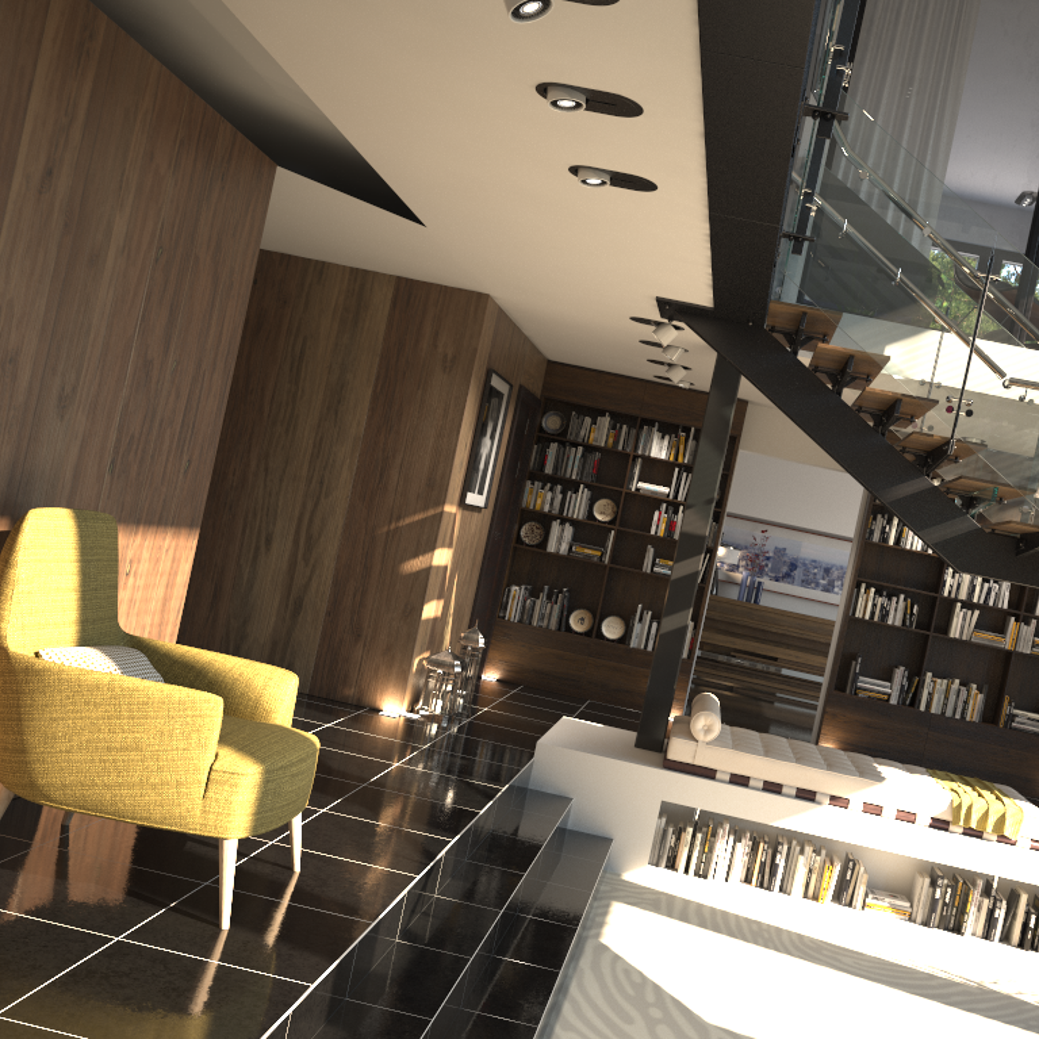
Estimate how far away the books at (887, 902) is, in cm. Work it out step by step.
Endpoints: (865, 897), (911, 909)
Physical size ≈ 27.9 cm
Size in the image = √((911 - 865)² + (909 - 897)²) = 48 px
Focal length ≈ 1200 px
Distance from the camera = focal length · physical size / size in the image = 1200 · 27.9 / 48 = 697.5 cm
